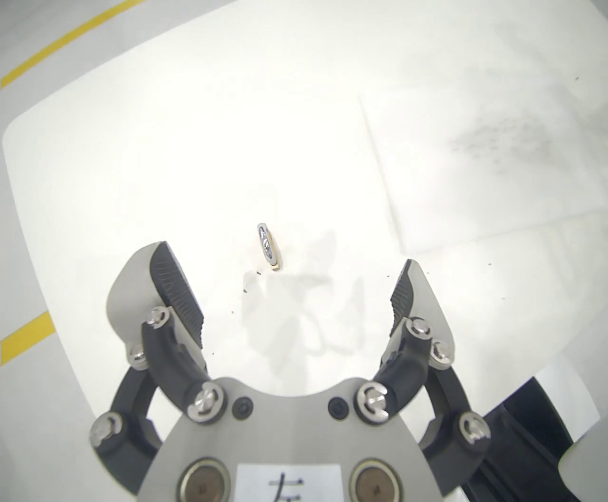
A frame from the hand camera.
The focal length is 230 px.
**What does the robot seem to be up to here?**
It seems to be getting ready to pick up a small object from a white surface.

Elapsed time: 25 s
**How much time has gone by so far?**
25 seconds

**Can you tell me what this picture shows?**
A two-fingered gripper is poised over a white surface with a small, narrow silvery object and a few dark specks on it.

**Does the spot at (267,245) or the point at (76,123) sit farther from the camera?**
The point at (76,123) is further away.

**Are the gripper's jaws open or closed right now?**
The gripper is open, with its two fingers spread wide apart.

